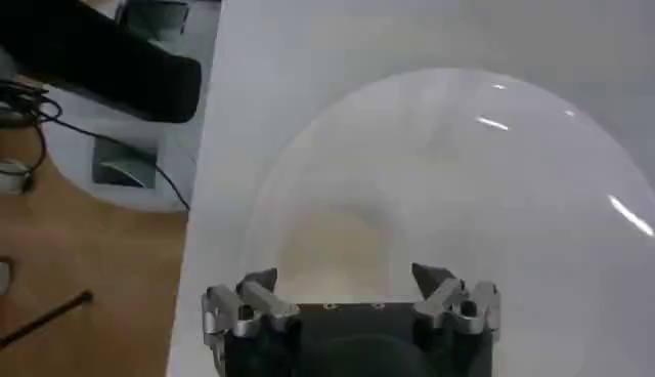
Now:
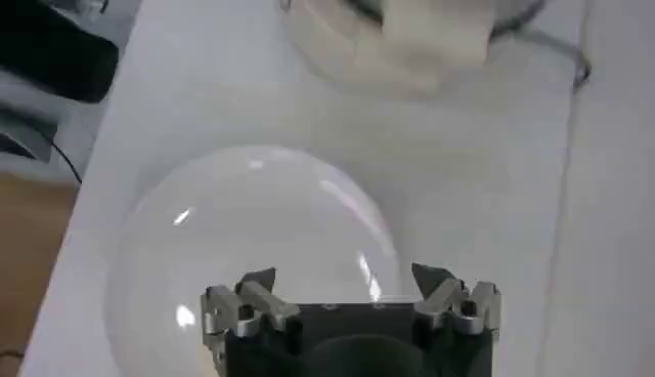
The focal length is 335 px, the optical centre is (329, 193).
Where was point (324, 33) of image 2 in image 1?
out of view
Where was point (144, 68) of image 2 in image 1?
[247, 16]
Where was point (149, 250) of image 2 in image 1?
[293, 238]
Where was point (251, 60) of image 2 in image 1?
out of view
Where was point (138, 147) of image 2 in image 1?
[255, 111]
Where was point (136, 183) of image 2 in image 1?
[260, 157]
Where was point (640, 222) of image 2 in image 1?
out of view
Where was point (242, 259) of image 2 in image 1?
[415, 237]
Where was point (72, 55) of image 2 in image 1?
[162, 78]
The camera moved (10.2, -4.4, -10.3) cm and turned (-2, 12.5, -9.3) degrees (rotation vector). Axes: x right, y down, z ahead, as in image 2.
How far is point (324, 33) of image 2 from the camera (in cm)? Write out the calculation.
Same point in image 1: out of view, so can't triangulate
Depth ≈ 33.8 cm
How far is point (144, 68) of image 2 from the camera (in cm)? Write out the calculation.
Same point in image 1: (247, 16)
Lens distortion: small
Corrected for the turn = (247, 16) rotated by (2, -12.5, 9.3) degrees = (196, -31)
Shift in y = -31 − 68 = -99 px
Pixels from centre = -31 − 193 = -224 px
Depth = (focal length × move down − pixels from centre × move ahead) ÷ shift = (335 × (-4.4) − (-224) × (-10.3)) ÷ (-99) = (-1474 − 2307.2) ÷ (-99) = -3781.2 ÷ (-99) = 38.2 cm
